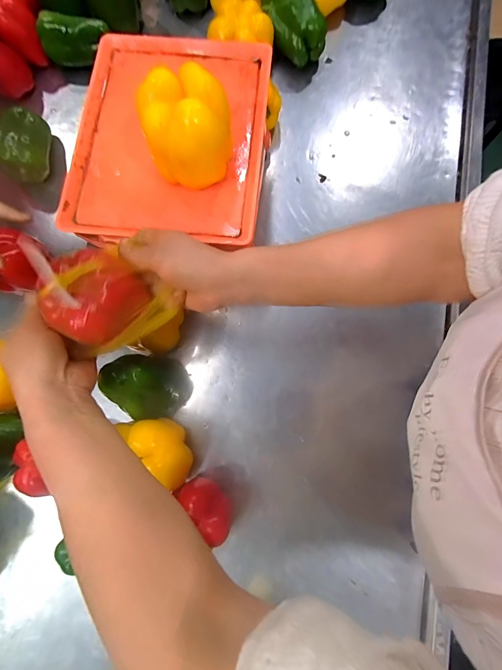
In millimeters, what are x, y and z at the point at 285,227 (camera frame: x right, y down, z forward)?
(54, -173, 507)

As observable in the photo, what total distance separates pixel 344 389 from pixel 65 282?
1.245 ft

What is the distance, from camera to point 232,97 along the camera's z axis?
0.42 m

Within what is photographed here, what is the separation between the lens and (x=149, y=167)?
0.40 metres

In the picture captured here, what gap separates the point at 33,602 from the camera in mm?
399

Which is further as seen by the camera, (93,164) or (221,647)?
(93,164)

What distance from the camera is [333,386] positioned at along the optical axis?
18.20 inches

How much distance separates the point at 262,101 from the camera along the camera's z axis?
1.361 ft

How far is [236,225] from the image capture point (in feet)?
1.25

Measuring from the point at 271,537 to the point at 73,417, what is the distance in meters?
0.30

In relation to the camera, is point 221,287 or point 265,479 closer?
point 221,287

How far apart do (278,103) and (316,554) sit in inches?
26.19

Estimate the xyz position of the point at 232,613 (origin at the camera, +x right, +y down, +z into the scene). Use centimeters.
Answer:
(-1.2, 17.9, 20.2)

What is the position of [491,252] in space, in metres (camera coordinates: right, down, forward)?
(0.176, -0.060, 0.232)

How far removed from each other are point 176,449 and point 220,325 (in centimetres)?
18.7

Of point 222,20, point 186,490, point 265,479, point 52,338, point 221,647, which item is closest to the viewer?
point 221,647

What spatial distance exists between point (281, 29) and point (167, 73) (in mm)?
365

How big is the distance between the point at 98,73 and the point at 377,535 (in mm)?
720

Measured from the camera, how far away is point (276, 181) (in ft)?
1.70

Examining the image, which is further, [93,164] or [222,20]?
[222,20]

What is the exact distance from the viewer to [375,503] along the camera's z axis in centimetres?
42.9

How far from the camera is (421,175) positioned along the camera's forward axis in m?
0.52

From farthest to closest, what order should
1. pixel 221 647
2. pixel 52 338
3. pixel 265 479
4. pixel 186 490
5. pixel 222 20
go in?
pixel 222 20, pixel 265 479, pixel 186 490, pixel 52 338, pixel 221 647
